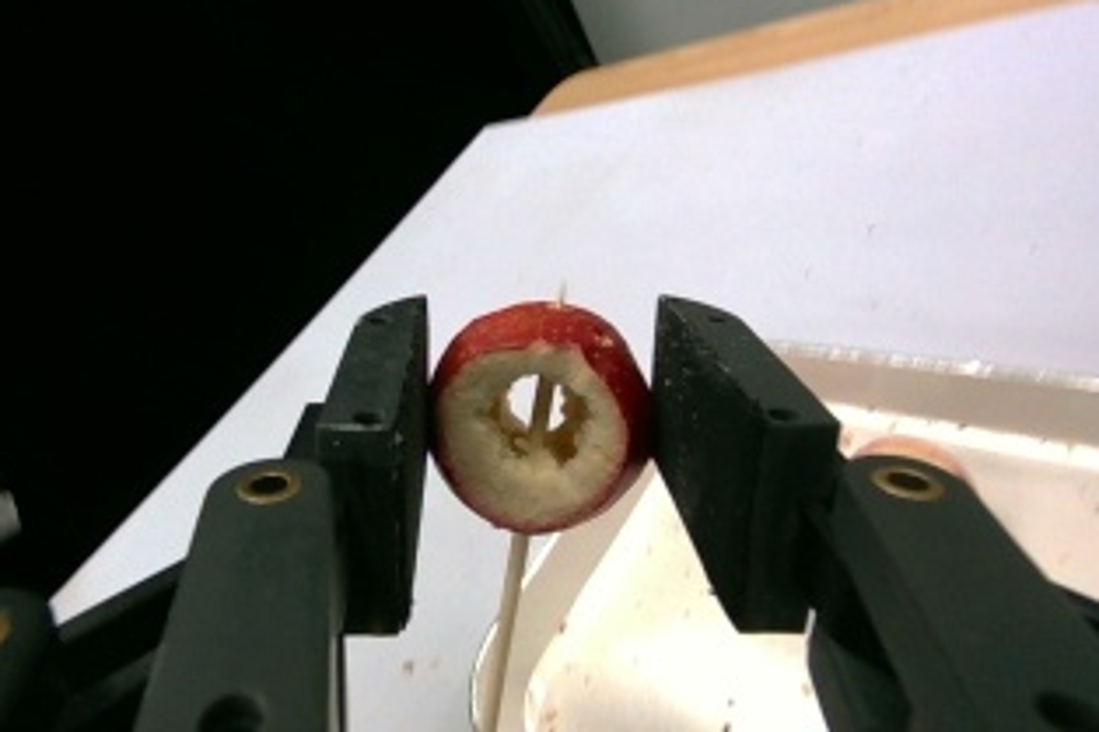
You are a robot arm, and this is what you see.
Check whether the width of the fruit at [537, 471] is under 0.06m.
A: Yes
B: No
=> A
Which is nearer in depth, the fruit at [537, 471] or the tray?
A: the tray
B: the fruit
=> B
